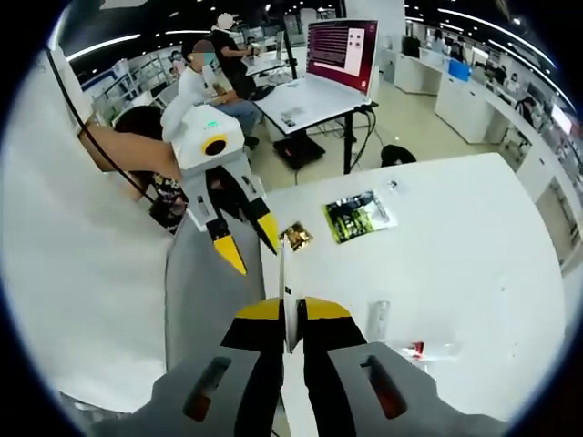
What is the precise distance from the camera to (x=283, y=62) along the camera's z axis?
100.4cm

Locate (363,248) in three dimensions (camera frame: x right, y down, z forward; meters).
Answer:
(0.153, 0.075, 0.400)

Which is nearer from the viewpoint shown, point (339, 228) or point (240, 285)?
point (240, 285)

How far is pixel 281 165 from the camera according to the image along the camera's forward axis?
5.705 ft

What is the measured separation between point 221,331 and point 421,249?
0.45m

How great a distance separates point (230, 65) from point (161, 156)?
2168 mm

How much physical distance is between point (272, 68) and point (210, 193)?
4.059ft

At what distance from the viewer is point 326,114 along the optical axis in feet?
1.37

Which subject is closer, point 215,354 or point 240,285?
point 215,354

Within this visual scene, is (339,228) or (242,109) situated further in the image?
(242,109)

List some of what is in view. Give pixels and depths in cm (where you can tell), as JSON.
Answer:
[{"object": "monitor", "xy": [342, 50]}, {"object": "small gold sachet", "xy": [296, 236], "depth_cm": 44.1}]

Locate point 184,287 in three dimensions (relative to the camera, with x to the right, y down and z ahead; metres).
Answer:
(-0.174, 0.116, 0.256)

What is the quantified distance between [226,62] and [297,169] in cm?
152.5

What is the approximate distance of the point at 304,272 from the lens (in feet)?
1.29

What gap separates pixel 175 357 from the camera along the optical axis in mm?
194

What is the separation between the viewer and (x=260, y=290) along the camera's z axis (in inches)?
15.11

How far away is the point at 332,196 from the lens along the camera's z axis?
49.5 centimetres

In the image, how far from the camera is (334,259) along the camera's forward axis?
0.40 m
